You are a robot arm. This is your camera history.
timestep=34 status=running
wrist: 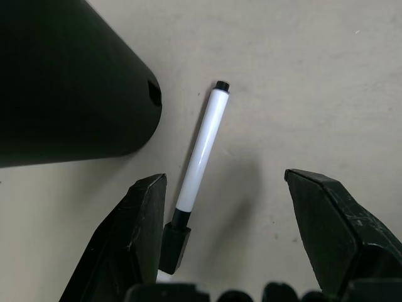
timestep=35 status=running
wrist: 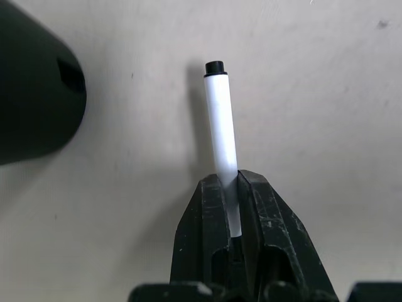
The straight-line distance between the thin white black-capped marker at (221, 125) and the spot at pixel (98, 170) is 6.2 cm.
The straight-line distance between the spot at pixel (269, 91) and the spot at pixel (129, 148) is 6.7 cm.
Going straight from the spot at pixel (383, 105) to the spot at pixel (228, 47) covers 7.3 cm.
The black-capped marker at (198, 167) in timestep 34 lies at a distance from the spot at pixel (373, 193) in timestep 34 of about 8.4 cm.
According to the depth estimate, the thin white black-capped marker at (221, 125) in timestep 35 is 8.9 cm from the camera.
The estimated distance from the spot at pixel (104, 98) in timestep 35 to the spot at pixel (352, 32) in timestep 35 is 11.1 cm.
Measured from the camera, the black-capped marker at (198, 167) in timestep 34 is 12.7 cm away.
